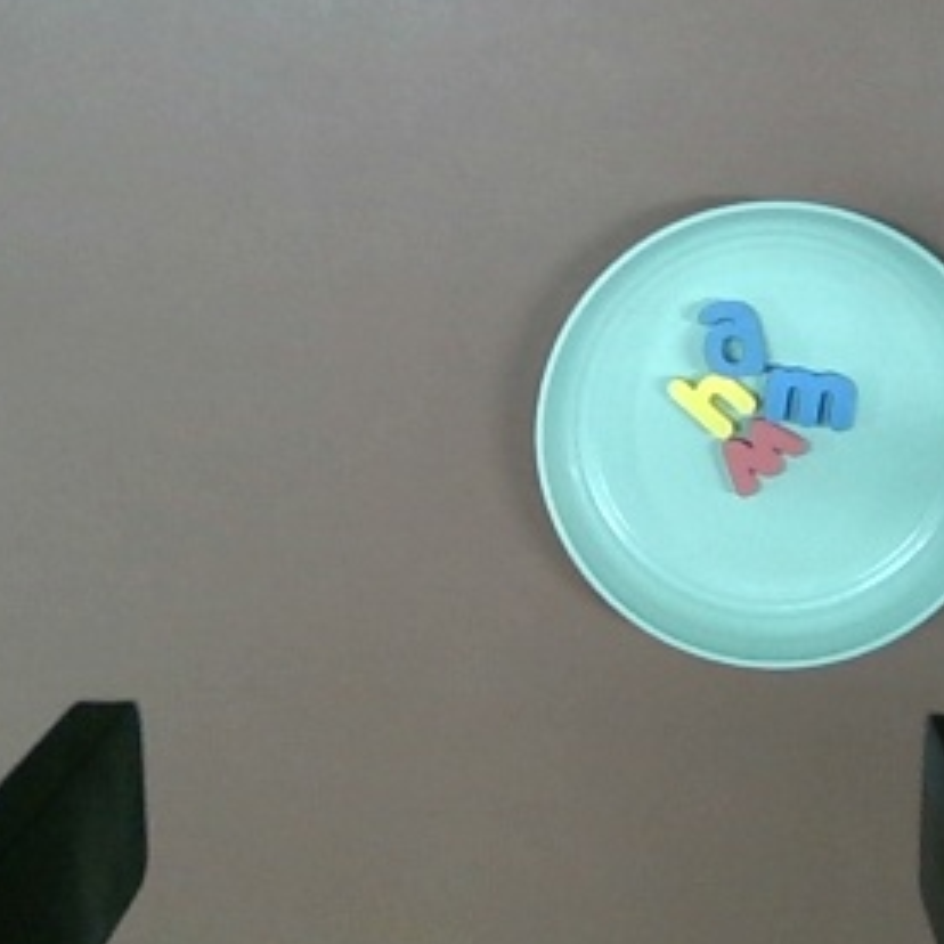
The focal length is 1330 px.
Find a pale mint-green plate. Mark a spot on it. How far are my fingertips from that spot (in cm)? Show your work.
Where the fingertips would meet: at (536, 778), depth ≈ 16.4 cm
Pale mint-green plate: at (802, 572), depth ≈ 58.1 cm
Ahead = object depth − fingertip depth = 58.1 − 16.4 = 41.7 cm
Right of the fingertips ≈ 9.0 cm
Down from the fingertips ≈ 6.7 cm
Distance = √(ahead² + right² + down²) = √(41.7² + 9.0² + 6.7²) = 43.2 cm
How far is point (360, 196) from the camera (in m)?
0.58
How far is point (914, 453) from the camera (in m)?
0.57
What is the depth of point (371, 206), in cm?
57.7
